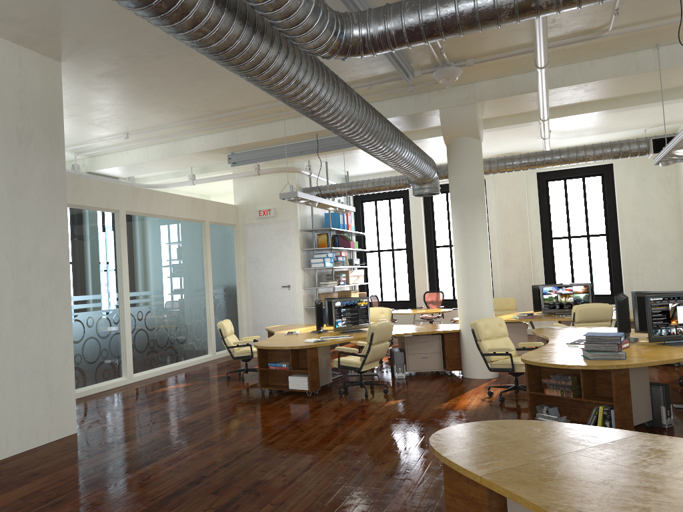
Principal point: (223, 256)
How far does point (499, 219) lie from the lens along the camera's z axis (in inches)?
578

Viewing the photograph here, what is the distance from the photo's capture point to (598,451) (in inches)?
116

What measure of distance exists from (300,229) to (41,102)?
7966mm

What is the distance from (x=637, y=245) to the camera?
1351 cm

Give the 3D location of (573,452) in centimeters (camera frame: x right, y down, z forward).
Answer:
(176, 98, 296)

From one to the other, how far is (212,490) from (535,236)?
12.6 metres

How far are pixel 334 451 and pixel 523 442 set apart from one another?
8.87ft

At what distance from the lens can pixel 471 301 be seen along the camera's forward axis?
9.06 metres

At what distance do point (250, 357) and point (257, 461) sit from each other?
4.33m

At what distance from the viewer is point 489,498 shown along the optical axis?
2915 millimetres

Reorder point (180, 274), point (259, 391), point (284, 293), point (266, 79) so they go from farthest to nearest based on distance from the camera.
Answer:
point (284, 293) > point (180, 274) > point (259, 391) > point (266, 79)

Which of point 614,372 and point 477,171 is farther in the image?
point 477,171

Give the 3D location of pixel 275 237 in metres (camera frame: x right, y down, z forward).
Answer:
(1.23, -0.43, 13.89)

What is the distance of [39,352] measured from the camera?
21.5 ft

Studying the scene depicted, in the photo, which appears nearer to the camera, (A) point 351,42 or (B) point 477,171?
(A) point 351,42

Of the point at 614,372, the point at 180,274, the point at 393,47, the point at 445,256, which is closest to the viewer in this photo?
the point at 393,47

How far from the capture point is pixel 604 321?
9429mm

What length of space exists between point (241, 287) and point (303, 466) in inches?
355

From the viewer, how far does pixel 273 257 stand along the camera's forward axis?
13.9 meters

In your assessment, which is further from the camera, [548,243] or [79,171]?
[548,243]

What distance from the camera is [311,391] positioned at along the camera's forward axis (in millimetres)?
8238

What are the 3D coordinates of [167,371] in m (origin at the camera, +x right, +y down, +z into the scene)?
(-1.07, 2.20, 11.29)

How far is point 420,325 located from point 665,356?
461 centimetres
